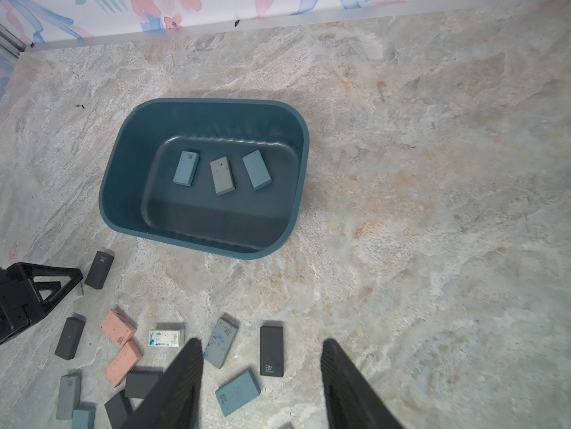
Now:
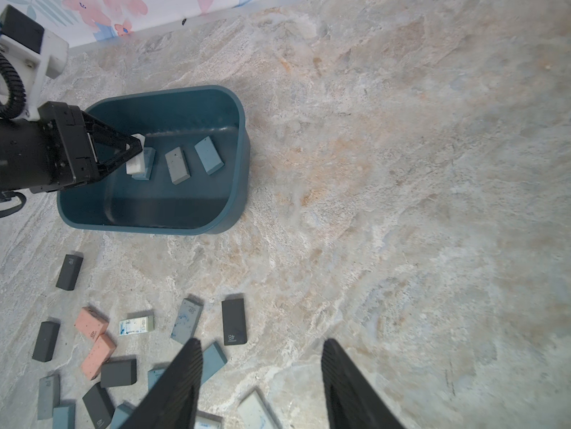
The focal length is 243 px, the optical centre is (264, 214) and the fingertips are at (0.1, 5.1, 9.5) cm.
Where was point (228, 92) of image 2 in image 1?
[292, 110]
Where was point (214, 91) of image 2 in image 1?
[276, 107]
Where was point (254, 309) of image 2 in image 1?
[294, 340]
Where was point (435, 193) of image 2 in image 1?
[504, 247]
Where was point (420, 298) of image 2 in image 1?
[479, 358]
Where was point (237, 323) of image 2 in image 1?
[275, 353]
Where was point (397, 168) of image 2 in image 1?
[463, 214]
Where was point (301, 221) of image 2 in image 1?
[352, 255]
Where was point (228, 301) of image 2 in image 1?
[267, 328]
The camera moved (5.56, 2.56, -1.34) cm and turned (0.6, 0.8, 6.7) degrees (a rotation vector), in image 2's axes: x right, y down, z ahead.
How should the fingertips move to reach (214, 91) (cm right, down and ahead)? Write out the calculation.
In image 1: (276, 107)
Lens distortion: small
With the camera's turn undone = (276, 107) rotated by (-0.6, -0.8, -6.7) degrees = (260, 110)
Shift in x = 260 - 214 = 46 px
Pixels from centre = 260 - 264 = -4 px
Depth = (focal length * move right - pixels from centre * move ahead) / shift = (243 * 5.56 - (-4) * (-1.34)) / 46 = (1351.08 - 5.36) / 46 = 1345.72 / 46 = 29.3 cm
Right of the camera ~ -5.9 cm
Down from the camera ~ -13.8 cm
From the fingertips = (right, down, depth) - fingertips = (-5.9, -13.8, 29.3) - (0.1, 5.1, 9.5) = (-6.0, -18.9, 19.8) cm
Between the fingers? no
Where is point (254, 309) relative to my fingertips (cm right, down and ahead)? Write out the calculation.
In image 1: (294, 340)
Lens distortion: small
With the camera's turn undone = (294, 340) rotated by (-0.6, -0.8, -6.7) degrees = (305, 339)
Shift in x = 305 - 254 = 51 px
Pixels from centre = 305 - 264 = 41 px
Depth = (focal length * move right - pixels from centre * move ahead) / shift = (243 * 5.56 - 41 * (-1.34)) / 51 = (1351.08 - (-54.94)) / 51 = 1406.02 / 51 = 27.6 cm
Right of the camera ~ -1.0 cm
Down from the camera ~ 10.0 cm
From the fingertips = (right, down, depth) - fingertips = (-1.0, 10.0, 27.6) - (0.1, 5.1, 9.5) = (-1.1, 4.9, 18.1) cm
Between the fingers? no
